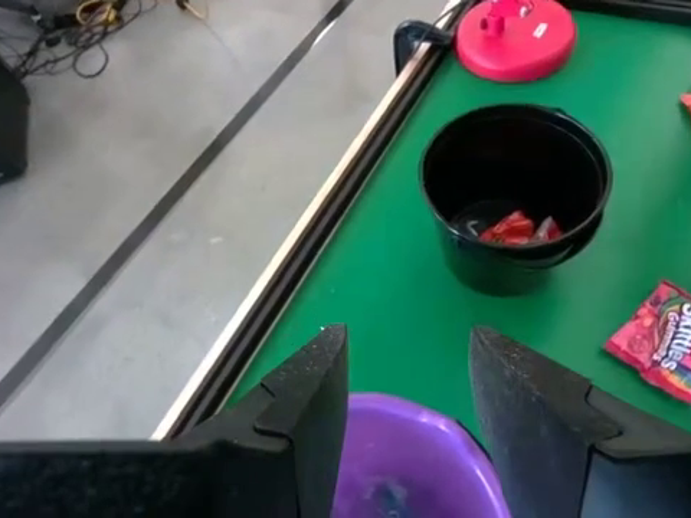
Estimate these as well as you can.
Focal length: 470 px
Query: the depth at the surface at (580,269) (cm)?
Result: 42.5 cm
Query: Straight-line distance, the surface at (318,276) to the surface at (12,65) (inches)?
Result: 110.6 in
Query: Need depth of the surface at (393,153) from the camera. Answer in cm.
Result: 54.5 cm
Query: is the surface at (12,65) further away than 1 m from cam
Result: Yes
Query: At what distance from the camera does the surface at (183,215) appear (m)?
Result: 1.726 m
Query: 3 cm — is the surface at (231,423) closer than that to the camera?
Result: No
